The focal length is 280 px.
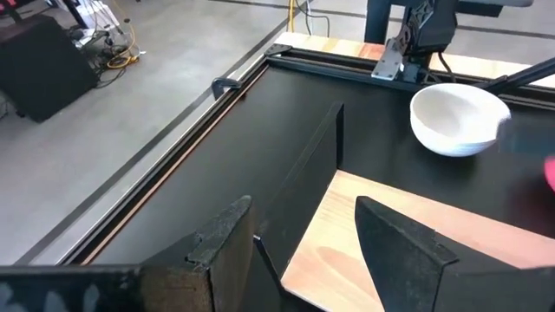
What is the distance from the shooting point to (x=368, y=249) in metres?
0.09

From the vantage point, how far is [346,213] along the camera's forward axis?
0.40 meters

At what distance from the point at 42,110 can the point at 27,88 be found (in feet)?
0.63

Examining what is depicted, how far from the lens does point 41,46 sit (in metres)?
2.06

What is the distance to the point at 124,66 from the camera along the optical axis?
8.902 ft

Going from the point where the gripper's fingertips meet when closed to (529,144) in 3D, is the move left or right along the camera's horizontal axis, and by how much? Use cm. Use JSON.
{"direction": "right", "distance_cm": 19.2}

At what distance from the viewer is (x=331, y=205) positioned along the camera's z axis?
41.0cm

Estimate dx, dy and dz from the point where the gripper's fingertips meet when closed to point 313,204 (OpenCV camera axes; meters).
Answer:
(0.036, 0.044, 0.279)

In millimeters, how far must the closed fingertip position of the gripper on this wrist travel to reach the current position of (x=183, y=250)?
56

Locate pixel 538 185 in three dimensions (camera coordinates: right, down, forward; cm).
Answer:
(40.7, 4.1, 43.8)

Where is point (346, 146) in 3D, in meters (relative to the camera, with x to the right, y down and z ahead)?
(0.128, -0.024, 0.543)

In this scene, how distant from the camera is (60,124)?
2.21 meters

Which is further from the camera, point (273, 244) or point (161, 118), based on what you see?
point (161, 118)

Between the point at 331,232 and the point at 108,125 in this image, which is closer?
the point at 331,232

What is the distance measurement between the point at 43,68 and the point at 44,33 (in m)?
0.26

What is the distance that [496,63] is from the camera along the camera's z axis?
0.67 m

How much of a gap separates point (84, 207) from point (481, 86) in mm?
1953

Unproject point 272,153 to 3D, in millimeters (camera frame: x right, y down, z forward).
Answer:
(-14, -10, 556)

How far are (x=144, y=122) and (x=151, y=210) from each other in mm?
1821

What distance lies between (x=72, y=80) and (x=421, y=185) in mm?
2797

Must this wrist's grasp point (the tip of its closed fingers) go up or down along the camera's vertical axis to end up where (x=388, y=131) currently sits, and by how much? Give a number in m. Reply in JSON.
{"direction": "up", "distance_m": 0.074}

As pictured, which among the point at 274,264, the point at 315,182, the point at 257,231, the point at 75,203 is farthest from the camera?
the point at 75,203

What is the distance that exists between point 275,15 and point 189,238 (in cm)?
344.0

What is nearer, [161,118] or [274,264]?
[274,264]

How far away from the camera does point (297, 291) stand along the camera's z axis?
0.34 m

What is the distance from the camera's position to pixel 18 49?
6.467 ft

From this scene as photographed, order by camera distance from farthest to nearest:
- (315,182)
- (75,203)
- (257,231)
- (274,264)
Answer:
(75,203) → (315,182) → (274,264) → (257,231)
